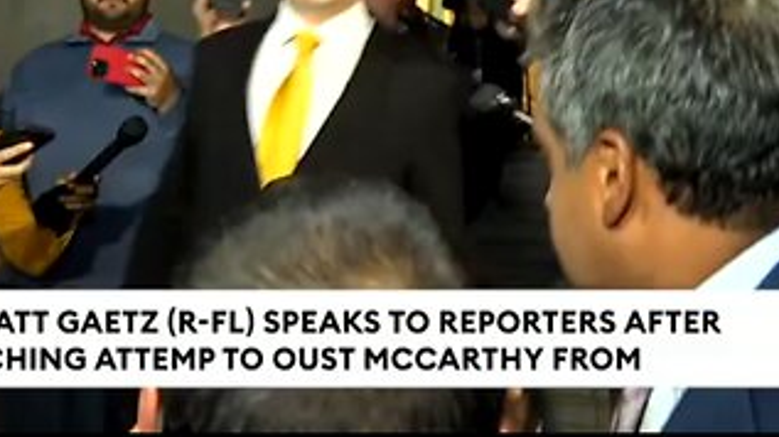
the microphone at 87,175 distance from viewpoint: 3.56 m
